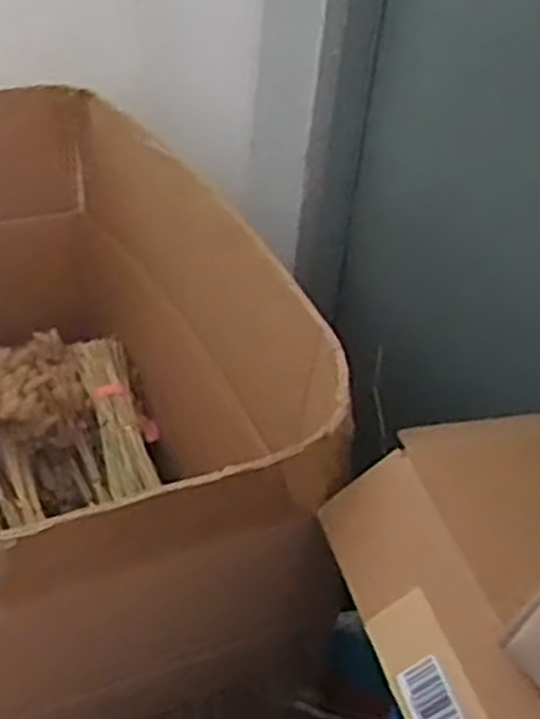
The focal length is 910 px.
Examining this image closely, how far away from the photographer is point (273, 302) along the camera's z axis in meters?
0.88

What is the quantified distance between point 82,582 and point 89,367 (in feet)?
2.08

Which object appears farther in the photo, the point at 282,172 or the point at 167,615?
the point at 282,172

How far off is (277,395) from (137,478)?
0.31 m

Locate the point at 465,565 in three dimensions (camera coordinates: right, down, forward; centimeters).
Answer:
(12.6, 13.4, 61.0)

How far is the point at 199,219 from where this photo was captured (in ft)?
3.23

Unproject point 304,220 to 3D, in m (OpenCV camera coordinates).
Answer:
(0.045, -0.189, 1.239)

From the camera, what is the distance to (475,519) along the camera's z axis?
0.63m

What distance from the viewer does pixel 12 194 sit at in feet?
4.07

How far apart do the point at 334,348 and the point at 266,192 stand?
0.53 meters

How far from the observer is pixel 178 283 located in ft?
3.57

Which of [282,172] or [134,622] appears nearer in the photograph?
[134,622]

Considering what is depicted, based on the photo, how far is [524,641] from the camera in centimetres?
50.1

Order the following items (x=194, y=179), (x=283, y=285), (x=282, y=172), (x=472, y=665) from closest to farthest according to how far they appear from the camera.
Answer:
(x=472, y=665)
(x=283, y=285)
(x=194, y=179)
(x=282, y=172)

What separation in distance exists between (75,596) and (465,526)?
0.901 feet

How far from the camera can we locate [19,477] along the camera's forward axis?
112.5 cm

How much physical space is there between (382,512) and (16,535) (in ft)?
0.86

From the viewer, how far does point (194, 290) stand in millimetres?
1053

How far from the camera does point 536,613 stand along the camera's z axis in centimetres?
48.8

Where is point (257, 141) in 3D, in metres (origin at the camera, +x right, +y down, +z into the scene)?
(-0.018, -0.288, 1.198)

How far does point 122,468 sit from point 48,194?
0.41 metres

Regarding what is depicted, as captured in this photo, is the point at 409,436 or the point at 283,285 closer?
the point at 409,436

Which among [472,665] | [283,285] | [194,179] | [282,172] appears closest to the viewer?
[472,665]
